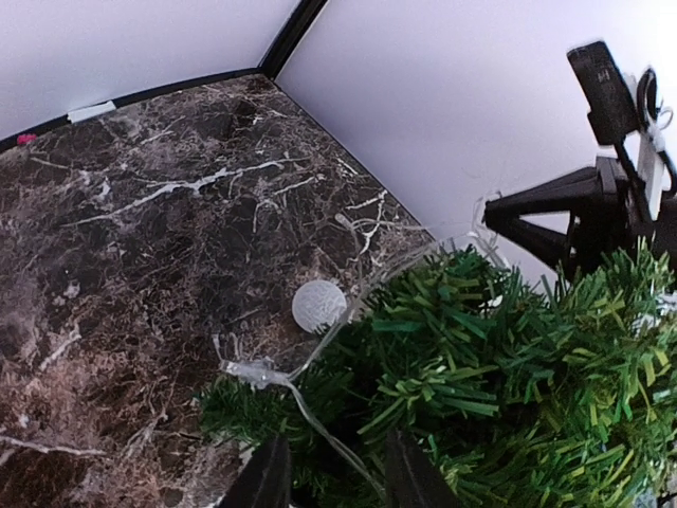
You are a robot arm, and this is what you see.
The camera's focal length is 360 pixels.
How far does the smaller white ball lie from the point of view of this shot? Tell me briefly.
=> It's roughly 14.6 in from the lens.
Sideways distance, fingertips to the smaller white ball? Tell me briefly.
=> 0.6 in left.
